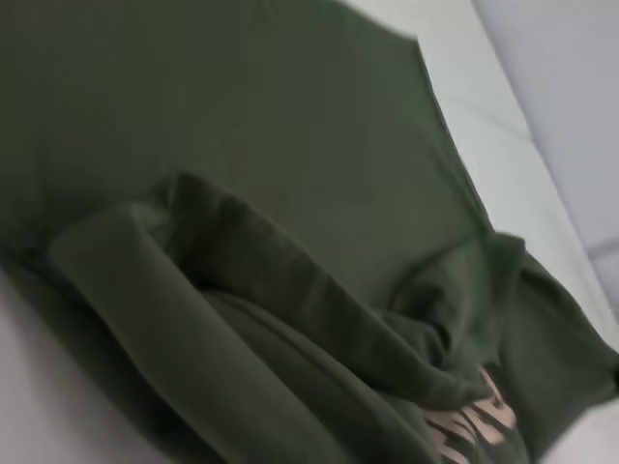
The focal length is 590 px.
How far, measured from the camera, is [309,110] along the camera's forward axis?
0.424m

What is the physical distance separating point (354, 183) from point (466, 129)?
13.13 inches

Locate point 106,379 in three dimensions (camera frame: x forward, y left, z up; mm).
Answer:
(222, 73, -54)

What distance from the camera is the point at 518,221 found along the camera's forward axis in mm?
712

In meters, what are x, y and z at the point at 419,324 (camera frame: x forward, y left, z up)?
(0.378, -0.074, -0.057)

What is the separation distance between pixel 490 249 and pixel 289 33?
263mm

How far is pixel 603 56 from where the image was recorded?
0.903 metres

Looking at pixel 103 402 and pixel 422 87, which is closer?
pixel 103 402

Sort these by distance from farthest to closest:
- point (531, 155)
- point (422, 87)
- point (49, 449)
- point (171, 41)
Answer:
point (531, 155) > point (422, 87) > point (171, 41) > point (49, 449)

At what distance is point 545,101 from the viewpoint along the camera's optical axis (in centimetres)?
95.8

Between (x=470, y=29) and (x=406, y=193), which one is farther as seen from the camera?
(x=470, y=29)

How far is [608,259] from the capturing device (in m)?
0.897

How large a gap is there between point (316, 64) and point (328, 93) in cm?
2.6

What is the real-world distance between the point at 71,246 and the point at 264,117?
18.6 cm

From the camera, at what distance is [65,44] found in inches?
10.68

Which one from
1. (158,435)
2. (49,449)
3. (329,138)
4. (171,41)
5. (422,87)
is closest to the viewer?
(49,449)

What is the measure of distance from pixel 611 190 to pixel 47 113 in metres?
0.862

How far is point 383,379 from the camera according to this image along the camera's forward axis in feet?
1.044

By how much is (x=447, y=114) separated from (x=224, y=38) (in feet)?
1.186

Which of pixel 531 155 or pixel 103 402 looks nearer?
pixel 103 402

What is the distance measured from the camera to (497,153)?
767 millimetres

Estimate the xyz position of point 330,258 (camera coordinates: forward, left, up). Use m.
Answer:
(0.363, -0.017, -0.014)

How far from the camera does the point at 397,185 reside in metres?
0.483
